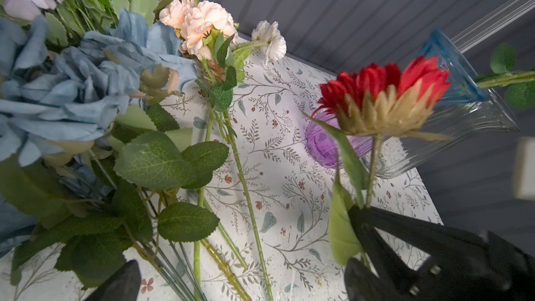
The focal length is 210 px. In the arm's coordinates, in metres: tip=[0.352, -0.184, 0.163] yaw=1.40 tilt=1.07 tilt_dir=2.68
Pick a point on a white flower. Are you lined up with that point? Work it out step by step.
White flower: at (266, 33)
Going straight down, the gripper lands at: (172, 278)
Error right in the image ≈ 0.104 m
Error up in the image ≈ 0.377 m
Image right, in the arm's axes = (cos(yaw), sin(yaw)) = (cos(1.40), sin(1.40)) = (0.170, 0.985)
Image up, in the arm's axes = (-sin(yaw), cos(yaw)) = (-0.985, 0.170)
Move = error right × image right + error up × image up = 0.104 × (0.170, 0.985) + 0.377 × (-0.985, 0.170) = (-0.354, 0.167) m
New position = tip + move = (0.352, -0.184) + (-0.354, 0.167) = (-0.002, -0.017) m
Distance to move = √((-0.354)² + 0.167²) = 0.391 m
Lined up (within 0.02 m)? 0.391 ≥ 0.02, so no
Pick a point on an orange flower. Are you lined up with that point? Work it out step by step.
Orange flower: at (380, 102)
Going straight down, the gripper lands at: (172, 278)
Error right in the image ≈ 0.081 m
Error up in the image ≈ 0.091 m
Image right, in the arm's axes = (cos(yaw), sin(yaw)) = (cos(1.40), sin(1.40)) = (0.170, 0.985)
Image up, in the arm's axes = (-sin(yaw), cos(yaw)) = (-0.985, 0.170)
Move = error right × image right + error up × image up = 0.081 × (0.170, 0.985) + 0.091 × (-0.985, 0.170) = (-0.076, 0.095) m
New position = tip + move = (0.352, -0.184) + (-0.076, 0.095) = (0.276, -0.089) m
Distance to move = √((-0.076)² + 0.095²) = 0.122 m
Lined up (within 0.02 m)? 0.122 ≥ 0.02, so no
